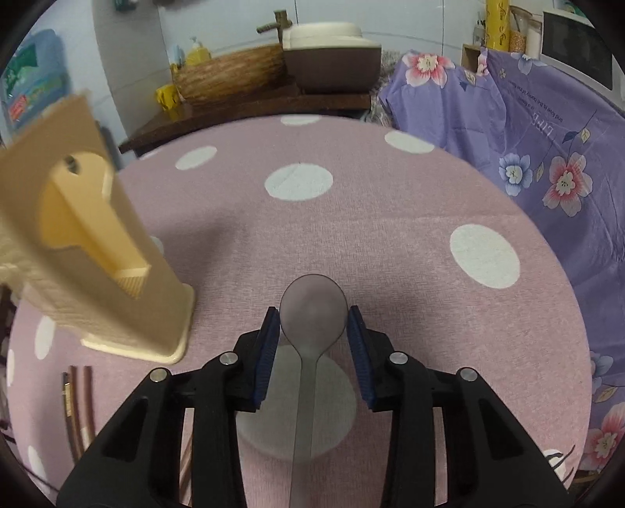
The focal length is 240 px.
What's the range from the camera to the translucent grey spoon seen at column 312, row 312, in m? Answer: roughly 0.127 metres
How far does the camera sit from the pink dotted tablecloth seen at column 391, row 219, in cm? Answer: roughly 19.4 centimetres
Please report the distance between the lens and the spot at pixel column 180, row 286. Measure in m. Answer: roughly 0.148 metres
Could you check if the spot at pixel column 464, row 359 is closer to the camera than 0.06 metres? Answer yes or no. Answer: no
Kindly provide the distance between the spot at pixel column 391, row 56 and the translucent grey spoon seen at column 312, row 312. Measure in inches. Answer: roughly 28.9 inches
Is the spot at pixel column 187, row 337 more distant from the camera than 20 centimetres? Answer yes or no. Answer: no
